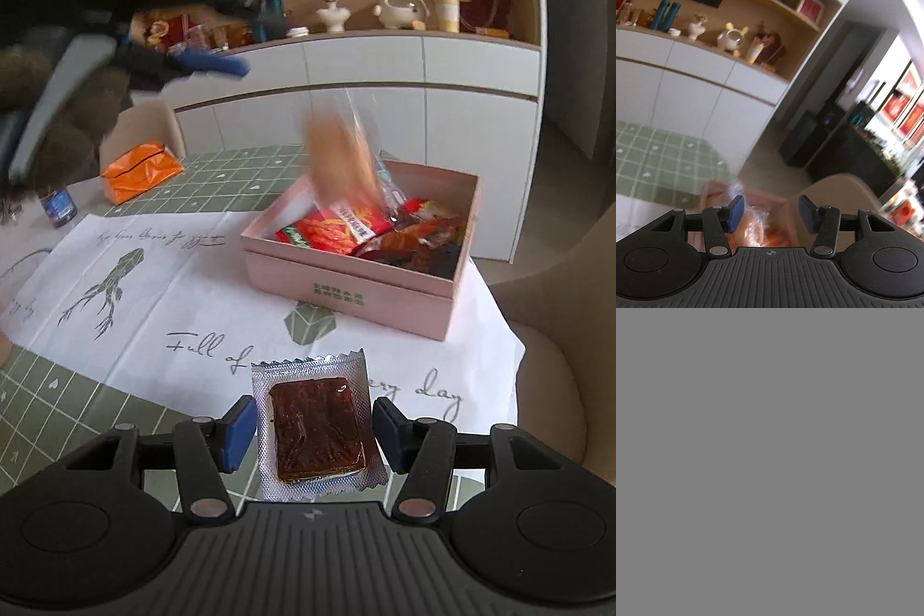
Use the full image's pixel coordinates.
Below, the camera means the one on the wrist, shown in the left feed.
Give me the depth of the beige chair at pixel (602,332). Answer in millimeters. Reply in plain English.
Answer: From where the picture was taken, the beige chair at pixel (602,332) is about 453 mm away.
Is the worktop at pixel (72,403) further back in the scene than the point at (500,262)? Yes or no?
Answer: No.
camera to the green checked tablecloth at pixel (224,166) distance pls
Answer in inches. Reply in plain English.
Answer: The green checked tablecloth at pixel (224,166) sits 25.0 in from the camera.
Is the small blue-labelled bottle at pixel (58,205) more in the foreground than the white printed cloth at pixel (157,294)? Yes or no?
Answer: No.
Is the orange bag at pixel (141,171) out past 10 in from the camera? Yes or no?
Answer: Yes.
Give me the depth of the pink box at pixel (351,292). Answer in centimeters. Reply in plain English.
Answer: The pink box at pixel (351,292) is at a depth of 29.9 cm.
